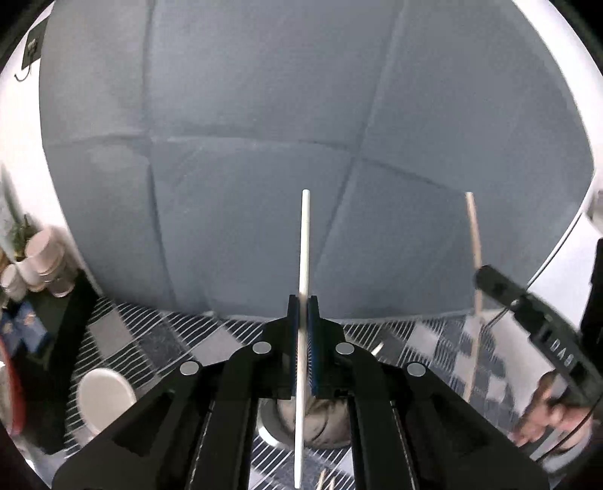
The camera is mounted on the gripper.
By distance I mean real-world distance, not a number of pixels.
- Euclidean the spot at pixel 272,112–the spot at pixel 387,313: 41 centimetres.
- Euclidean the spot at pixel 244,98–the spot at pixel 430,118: 17 centimetres.
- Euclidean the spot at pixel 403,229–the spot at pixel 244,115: 22 centimetres.
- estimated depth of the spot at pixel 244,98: 16 centimetres.
